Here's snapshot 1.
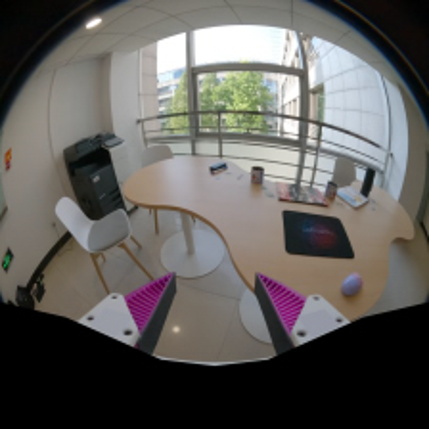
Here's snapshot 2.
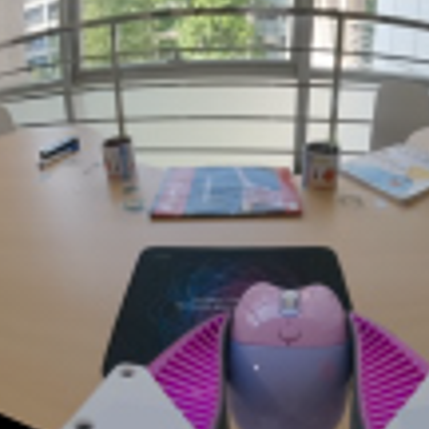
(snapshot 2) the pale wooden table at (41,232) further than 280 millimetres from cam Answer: yes
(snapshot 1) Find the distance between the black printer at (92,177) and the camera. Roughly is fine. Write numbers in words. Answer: one thousand three hundred thirty-one millimetres
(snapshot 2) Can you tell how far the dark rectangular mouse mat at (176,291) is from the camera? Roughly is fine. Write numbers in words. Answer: four hundred sixty-six millimetres
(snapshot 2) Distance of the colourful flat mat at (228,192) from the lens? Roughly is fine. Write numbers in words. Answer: six hundred eighty-three millimetres
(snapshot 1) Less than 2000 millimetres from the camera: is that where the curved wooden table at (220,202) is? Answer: yes
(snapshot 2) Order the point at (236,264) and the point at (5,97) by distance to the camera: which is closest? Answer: the point at (236,264)
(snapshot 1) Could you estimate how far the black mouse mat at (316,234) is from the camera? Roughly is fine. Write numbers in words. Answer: five hundred fifty-three millimetres
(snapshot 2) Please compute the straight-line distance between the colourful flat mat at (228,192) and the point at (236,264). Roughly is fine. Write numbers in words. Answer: two hundred eleven millimetres
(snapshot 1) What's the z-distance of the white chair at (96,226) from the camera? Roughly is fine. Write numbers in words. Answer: one thousand one hundred two millimetres
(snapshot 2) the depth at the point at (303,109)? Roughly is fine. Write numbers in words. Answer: one thousand nine hundred thirty-five millimetres
